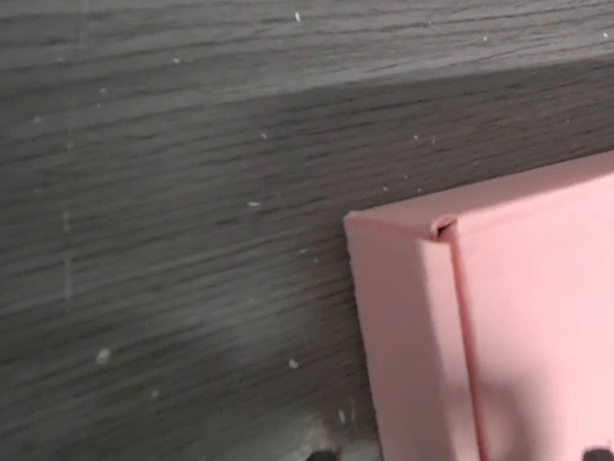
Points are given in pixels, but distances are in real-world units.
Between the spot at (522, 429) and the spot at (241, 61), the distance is 8.9 cm.
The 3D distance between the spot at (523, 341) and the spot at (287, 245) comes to 5.5 cm.
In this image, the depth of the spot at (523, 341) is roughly 9.7 cm.
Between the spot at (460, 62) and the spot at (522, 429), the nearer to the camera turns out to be the spot at (522, 429).
